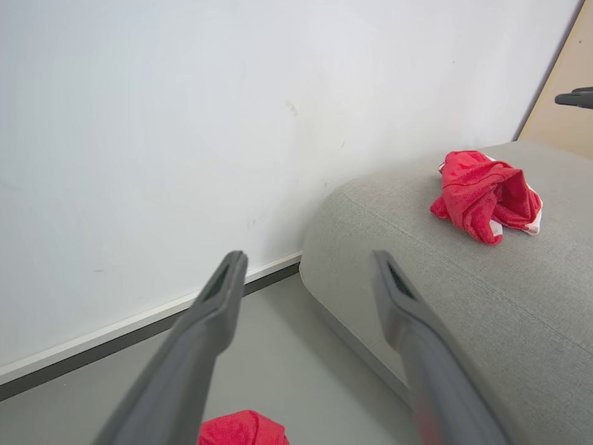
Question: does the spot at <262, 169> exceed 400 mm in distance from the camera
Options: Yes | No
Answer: Yes

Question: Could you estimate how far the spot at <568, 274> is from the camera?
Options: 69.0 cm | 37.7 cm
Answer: 37.7 cm

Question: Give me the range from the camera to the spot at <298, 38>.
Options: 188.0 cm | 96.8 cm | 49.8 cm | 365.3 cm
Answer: 49.8 cm

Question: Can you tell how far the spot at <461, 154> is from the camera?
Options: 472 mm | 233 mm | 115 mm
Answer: 472 mm

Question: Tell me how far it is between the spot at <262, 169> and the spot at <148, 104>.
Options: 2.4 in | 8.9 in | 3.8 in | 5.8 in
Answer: 8.9 in

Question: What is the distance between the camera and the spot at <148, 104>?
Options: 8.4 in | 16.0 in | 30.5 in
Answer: 16.0 in

